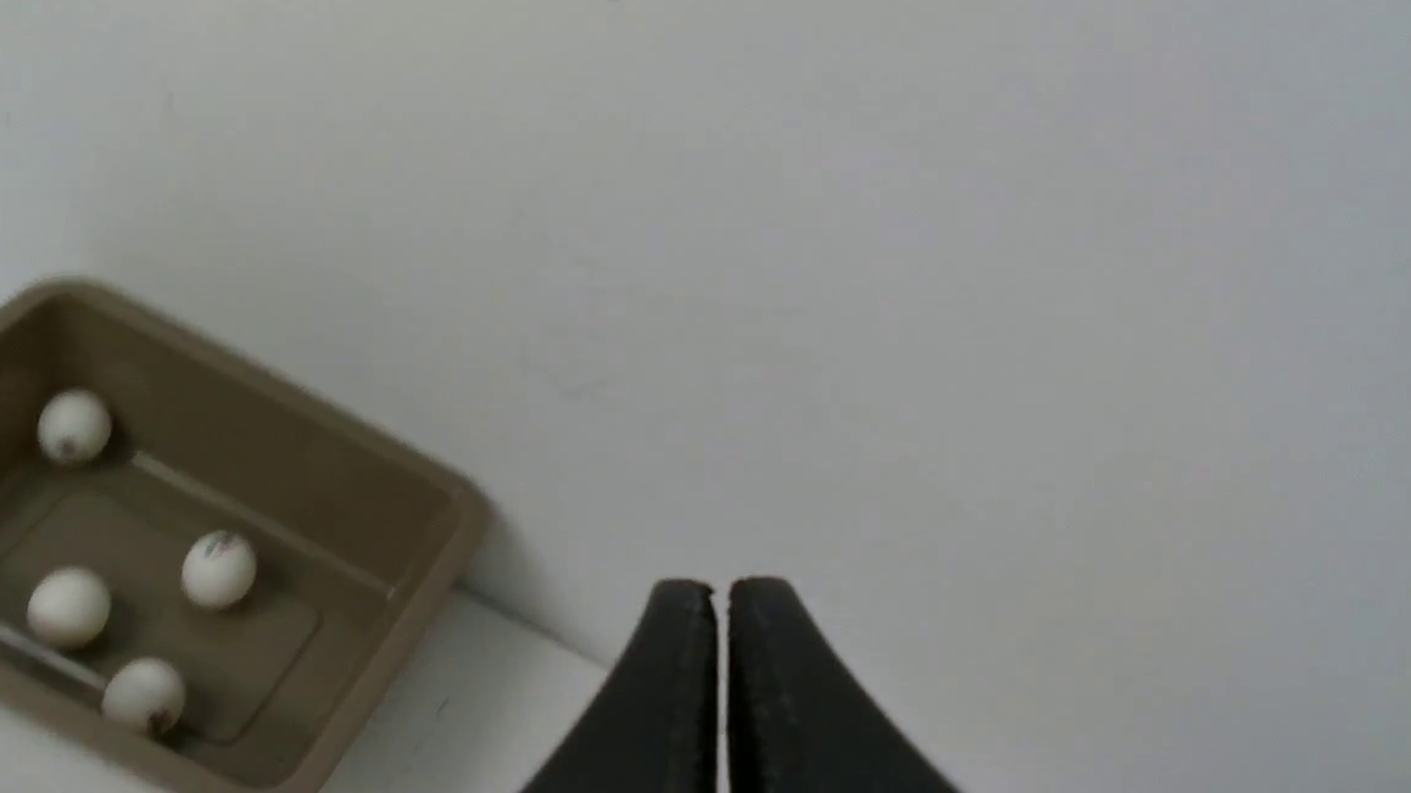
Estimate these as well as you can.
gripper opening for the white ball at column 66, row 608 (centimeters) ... 3.7
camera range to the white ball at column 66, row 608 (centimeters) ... 53.8
